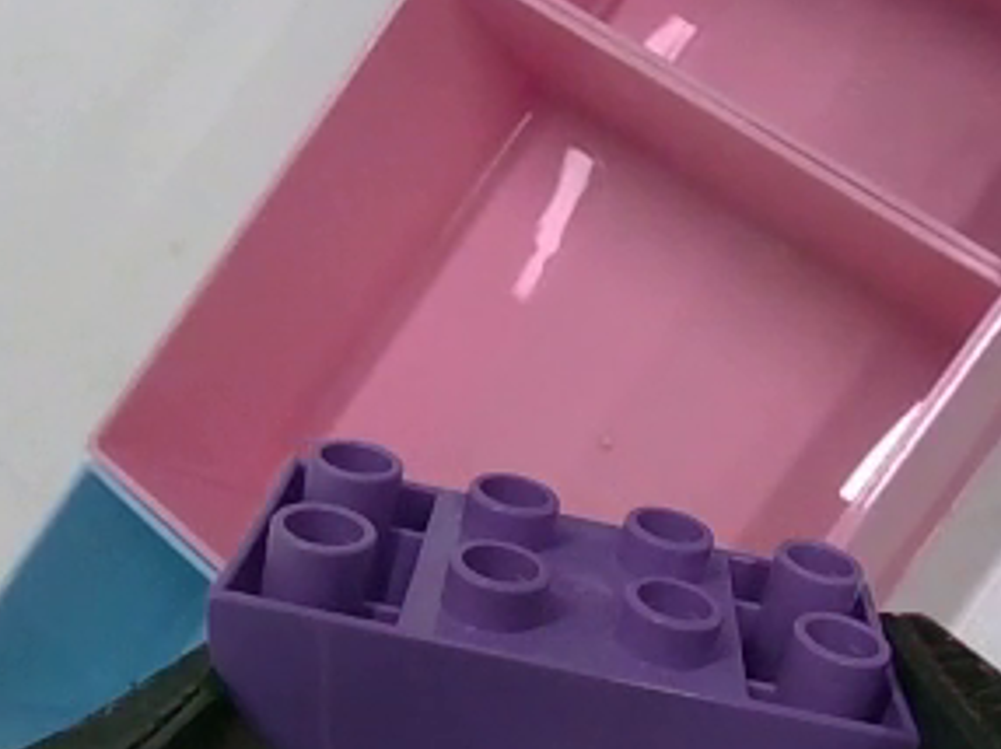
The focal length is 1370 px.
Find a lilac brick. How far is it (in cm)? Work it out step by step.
Position in the image: (554, 680)
Edges: (211, 594), (914, 739)
Span in pixels = sqrt((914 - 211)^2 + (739 - 594)^2) = 718 px
True span: about 6.0 cm
Distance = focal length * true span / span in pixels = 1370 * 6.0 / 718 = 11.4 cm
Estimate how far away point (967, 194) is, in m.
0.343
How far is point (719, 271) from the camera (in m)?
0.360
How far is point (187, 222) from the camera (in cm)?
42.3
